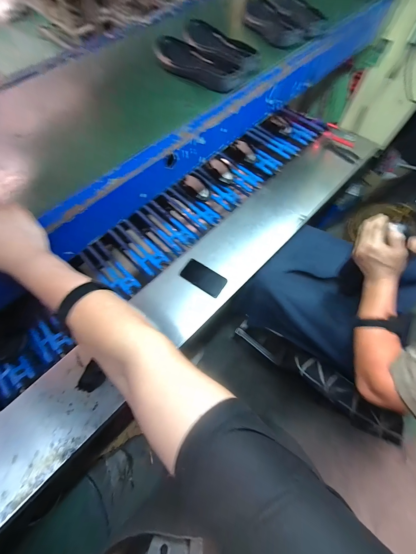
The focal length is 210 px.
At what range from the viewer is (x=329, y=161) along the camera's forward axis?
94.6cm

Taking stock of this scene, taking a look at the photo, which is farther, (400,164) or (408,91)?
(400,164)

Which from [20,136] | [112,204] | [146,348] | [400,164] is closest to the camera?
[146,348]

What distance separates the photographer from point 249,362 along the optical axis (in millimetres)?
1233

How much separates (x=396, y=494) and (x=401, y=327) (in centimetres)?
125.4

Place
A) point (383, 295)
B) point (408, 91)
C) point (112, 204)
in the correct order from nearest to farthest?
point (112, 204) → point (383, 295) → point (408, 91)

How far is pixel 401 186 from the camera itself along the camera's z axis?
132.7 centimetres

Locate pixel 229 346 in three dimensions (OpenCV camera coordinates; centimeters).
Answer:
(12.9, 41.5, 126.0)

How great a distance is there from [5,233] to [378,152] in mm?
1347

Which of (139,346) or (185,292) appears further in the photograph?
(185,292)

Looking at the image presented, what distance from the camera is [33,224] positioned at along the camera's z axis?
1.031 feet

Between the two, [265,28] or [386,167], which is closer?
[265,28]

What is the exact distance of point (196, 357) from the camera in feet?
3.88

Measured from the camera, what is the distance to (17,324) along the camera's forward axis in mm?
676

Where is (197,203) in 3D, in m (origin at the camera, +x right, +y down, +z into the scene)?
(-0.046, -0.324, 0.942)

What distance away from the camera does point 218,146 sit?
49.7 centimetres

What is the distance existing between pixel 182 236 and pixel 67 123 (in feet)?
1.56

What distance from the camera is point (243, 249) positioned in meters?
0.77

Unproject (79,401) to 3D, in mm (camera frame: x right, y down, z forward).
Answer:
(-368, 357, 608)

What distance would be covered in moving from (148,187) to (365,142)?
1.05 m

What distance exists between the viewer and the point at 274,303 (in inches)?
28.20

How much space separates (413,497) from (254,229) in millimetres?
1563

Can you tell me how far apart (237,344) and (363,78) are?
1.33 metres
